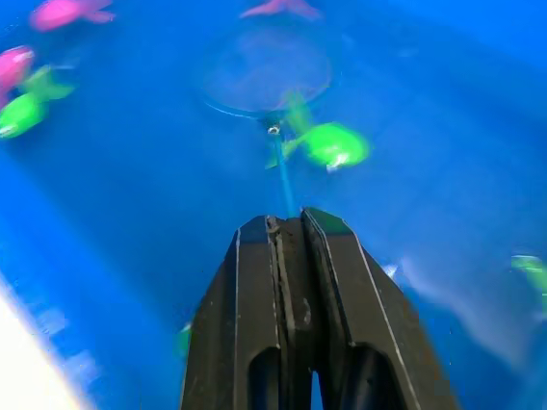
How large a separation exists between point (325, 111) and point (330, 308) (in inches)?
5.15

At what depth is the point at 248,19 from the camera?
19.9cm

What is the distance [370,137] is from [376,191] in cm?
2.7

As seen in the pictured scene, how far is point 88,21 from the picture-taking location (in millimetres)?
200

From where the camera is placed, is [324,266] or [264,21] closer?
[324,266]

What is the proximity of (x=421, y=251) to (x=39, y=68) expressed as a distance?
21.1 centimetres

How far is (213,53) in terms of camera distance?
0.638 feet

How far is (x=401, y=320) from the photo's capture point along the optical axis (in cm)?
6.1

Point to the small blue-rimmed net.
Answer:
(267, 69)

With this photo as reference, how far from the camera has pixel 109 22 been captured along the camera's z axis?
0.20 metres

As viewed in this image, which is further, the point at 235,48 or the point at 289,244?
the point at 235,48

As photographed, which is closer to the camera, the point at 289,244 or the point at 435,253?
the point at 289,244

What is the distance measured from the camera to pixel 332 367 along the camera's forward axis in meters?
0.06

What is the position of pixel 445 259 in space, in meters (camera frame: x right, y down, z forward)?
(0.068, 0.022, 0.151)

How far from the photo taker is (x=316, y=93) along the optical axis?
0.596 feet

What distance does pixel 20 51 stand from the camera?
0.19 meters

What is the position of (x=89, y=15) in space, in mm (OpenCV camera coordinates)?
(-102, -105, 201)

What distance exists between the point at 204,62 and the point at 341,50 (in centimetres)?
7.1
